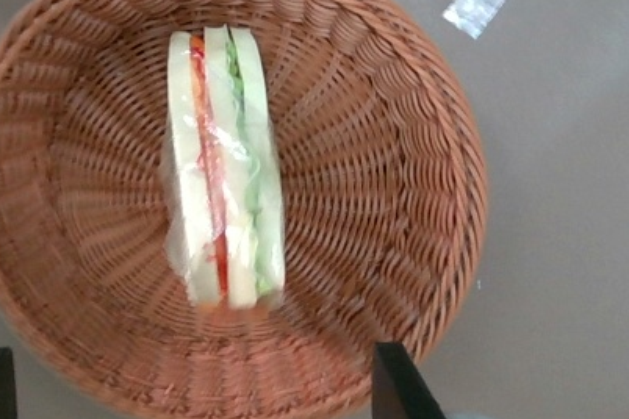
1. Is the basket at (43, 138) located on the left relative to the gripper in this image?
Yes.
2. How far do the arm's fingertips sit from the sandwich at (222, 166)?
approx 4.8 inches
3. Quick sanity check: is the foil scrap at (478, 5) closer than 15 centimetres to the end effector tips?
No.
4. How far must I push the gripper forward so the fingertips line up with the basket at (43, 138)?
Around 8.2 inches forward.
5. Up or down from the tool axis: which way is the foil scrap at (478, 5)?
It's up in the gripper's frame.
